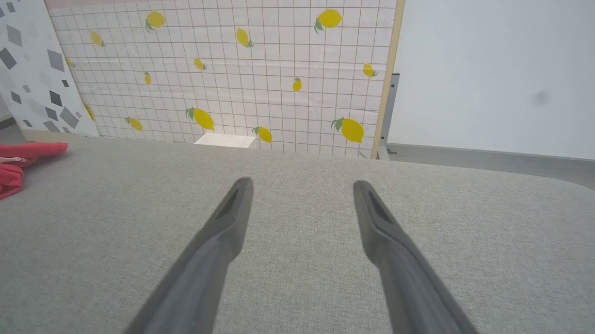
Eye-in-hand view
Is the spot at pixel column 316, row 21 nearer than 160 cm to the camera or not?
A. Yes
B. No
A
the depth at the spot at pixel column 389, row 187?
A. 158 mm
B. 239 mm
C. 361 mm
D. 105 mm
C
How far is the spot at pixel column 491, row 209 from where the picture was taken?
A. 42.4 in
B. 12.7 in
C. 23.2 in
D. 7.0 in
B
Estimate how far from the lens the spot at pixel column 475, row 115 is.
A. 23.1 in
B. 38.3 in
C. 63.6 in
B
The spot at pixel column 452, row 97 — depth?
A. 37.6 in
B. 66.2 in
A
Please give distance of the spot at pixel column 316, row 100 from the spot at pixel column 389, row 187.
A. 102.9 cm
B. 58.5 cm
B
